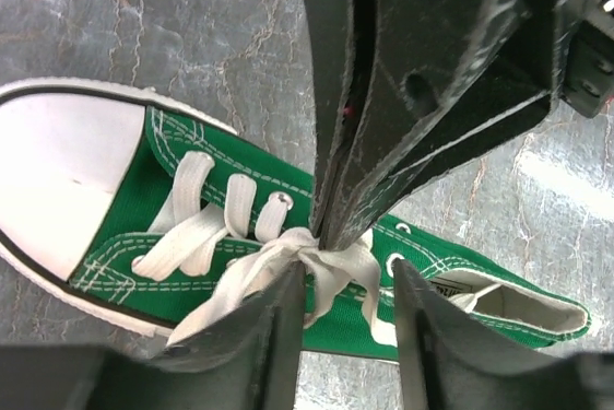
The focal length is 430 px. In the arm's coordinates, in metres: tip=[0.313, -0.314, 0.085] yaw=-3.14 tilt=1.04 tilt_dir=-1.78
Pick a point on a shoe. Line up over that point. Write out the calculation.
Shoe: pixel (149, 218)
Where the gripper would land: (347, 270)
Error right in the image ≈ -0.067 m
Error up in the image ≈ 0.019 m
Image right, in the arm's axes = (cos(yaw), sin(yaw)) = (cos(-3.14), sin(-3.14)) = (-1.000, -0.002)
Image up, in the arm's axes = (-sin(yaw), cos(yaw)) = (0.002, -1.000)
Move = error right × image right + error up × image up = -0.067 × (-1.000, -0.002) + 0.019 × (0.002, -1.000) = (0.067, -0.019) m
Goal = tip + move = (0.313, -0.314) + (0.067, -0.019) = (0.380, -0.333) m
Distance to move = √(0.067² + (-0.019)²) = 0.070 m
Lined up before moving (within 0.02 m)? 0.070 ≥ 0.02, so no
